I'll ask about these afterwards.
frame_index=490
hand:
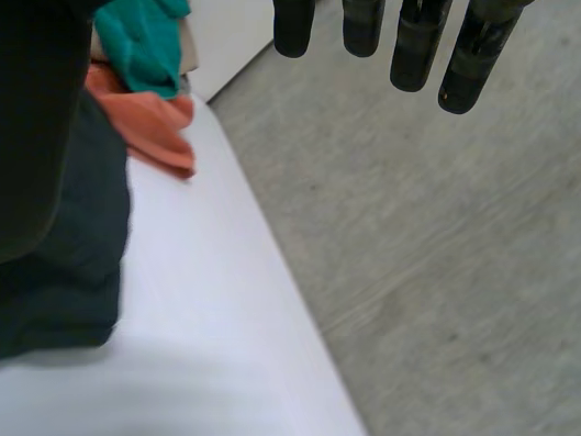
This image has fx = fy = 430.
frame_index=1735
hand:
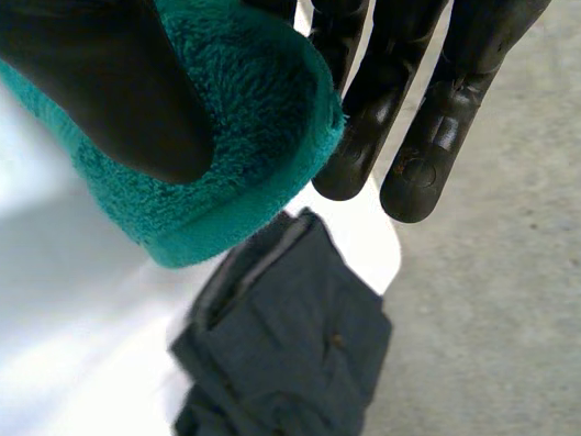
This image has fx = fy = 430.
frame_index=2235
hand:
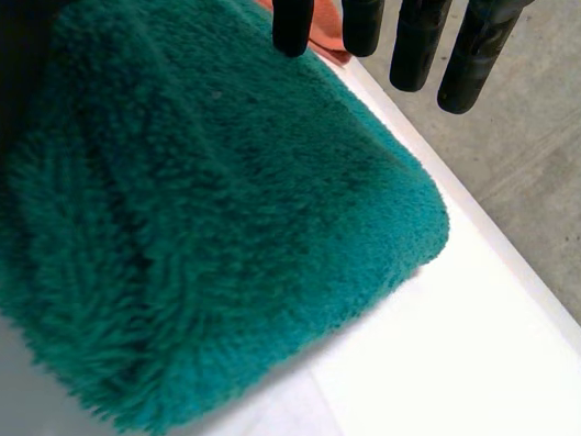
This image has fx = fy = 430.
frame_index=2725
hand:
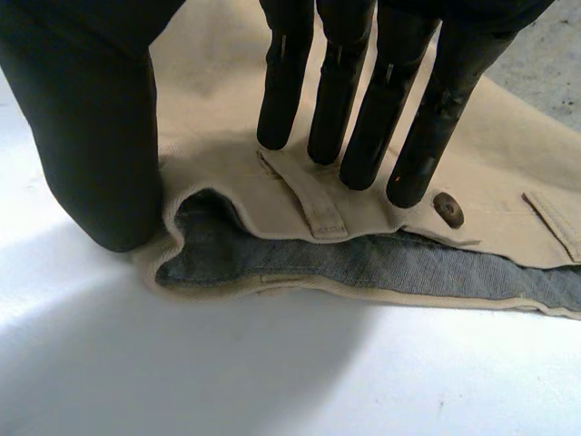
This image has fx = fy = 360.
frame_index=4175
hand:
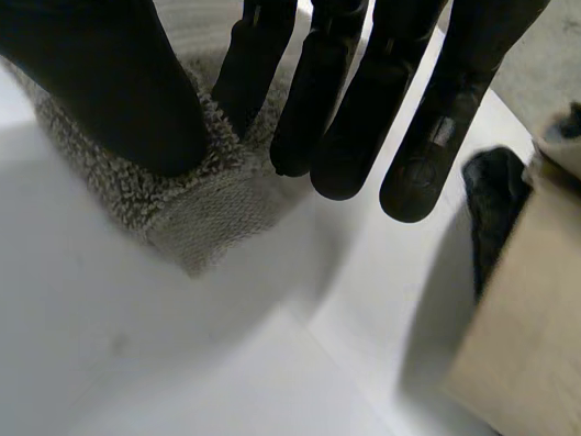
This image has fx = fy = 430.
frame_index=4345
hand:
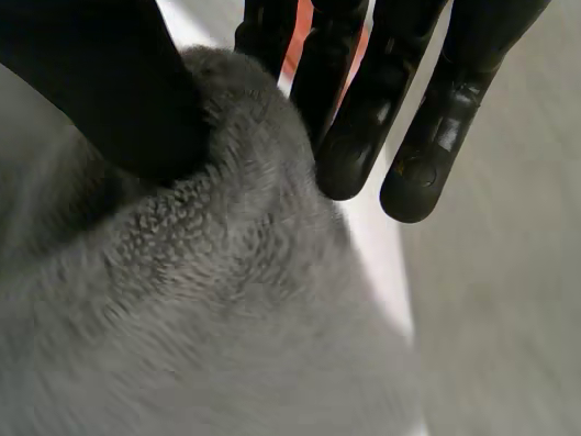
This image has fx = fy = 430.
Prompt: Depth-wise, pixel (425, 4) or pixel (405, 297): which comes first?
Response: pixel (425, 4)

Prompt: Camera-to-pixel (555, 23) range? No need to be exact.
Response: 71 cm

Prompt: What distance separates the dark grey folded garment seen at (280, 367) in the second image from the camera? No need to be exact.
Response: 35 cm

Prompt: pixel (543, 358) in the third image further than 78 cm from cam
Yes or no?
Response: no

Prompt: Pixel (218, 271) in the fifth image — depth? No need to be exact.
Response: 13 cm

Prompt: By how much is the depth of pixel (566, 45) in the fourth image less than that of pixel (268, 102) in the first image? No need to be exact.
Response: 31 cm

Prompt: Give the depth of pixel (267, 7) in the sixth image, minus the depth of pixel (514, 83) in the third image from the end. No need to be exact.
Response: -45 cm

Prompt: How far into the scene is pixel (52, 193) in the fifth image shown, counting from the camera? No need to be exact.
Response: 11 cm

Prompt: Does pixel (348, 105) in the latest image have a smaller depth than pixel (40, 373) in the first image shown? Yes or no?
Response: yes

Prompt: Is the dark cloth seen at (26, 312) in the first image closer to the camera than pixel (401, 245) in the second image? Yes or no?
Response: yes

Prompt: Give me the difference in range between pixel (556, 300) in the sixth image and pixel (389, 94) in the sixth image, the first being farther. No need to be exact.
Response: 46 cm

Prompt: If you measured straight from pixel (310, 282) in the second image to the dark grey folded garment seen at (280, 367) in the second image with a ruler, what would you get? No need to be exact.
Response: 9 cm

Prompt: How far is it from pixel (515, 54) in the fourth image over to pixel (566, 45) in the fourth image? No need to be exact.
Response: 6 cm

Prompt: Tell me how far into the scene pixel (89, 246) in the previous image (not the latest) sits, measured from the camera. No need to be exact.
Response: 11 cm

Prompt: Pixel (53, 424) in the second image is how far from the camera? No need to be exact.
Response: 27 cm

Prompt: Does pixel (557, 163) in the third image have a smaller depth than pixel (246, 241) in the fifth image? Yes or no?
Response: no

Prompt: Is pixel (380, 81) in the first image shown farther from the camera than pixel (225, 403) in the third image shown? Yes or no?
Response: yes

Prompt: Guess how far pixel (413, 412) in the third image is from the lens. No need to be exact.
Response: 16 cm

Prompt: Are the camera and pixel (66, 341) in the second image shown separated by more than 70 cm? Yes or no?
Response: no

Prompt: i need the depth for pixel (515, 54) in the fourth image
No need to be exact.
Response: 57 cm

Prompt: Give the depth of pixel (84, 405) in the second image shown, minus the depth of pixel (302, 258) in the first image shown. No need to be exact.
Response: -38 cm

